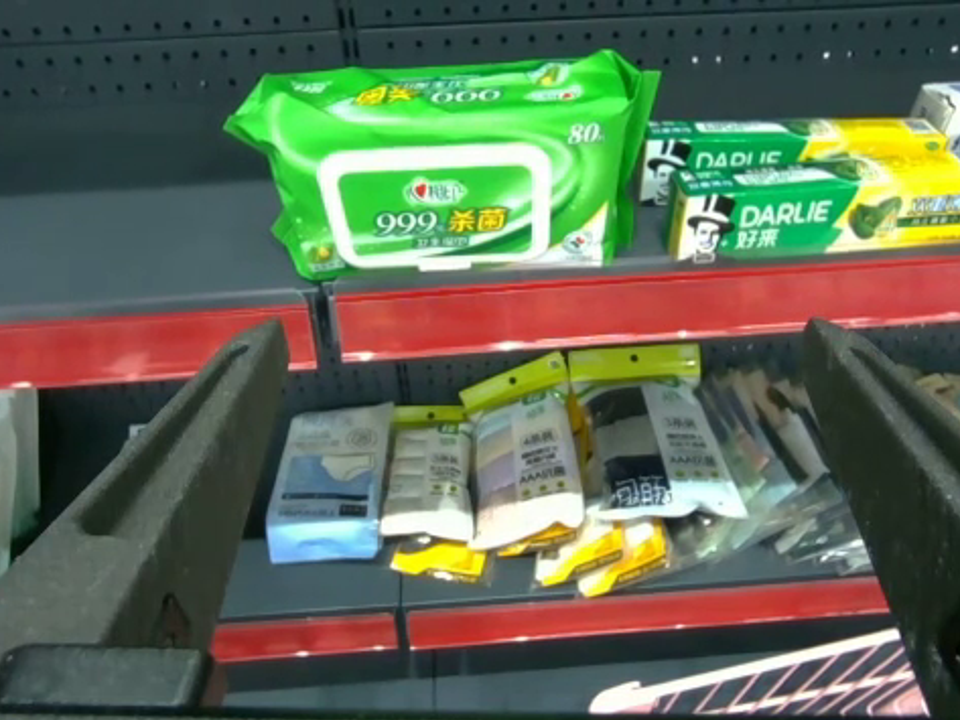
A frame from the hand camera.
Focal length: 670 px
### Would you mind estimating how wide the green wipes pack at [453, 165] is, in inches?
4.1

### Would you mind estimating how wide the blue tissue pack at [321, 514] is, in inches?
4.7

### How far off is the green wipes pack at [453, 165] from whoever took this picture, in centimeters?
32.4

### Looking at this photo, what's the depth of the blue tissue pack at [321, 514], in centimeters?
71.8

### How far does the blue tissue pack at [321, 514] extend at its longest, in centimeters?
17.7

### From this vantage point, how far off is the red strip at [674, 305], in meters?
0.400

